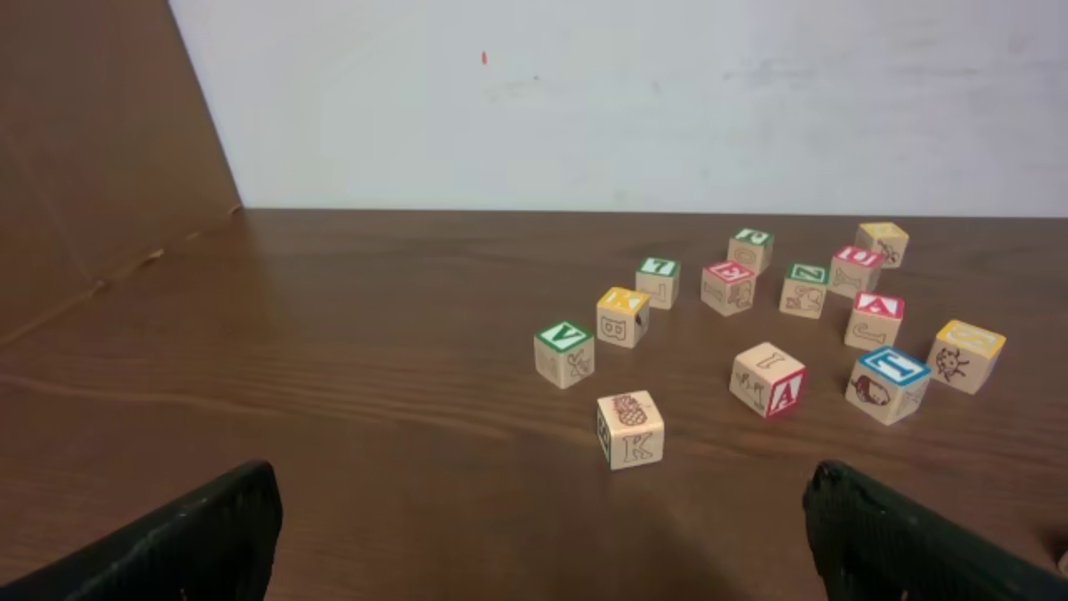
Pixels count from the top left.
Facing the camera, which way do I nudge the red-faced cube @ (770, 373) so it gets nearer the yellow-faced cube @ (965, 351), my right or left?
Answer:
Left
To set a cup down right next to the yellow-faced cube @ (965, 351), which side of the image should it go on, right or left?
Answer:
Right
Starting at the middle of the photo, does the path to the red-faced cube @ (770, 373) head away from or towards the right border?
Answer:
Towards
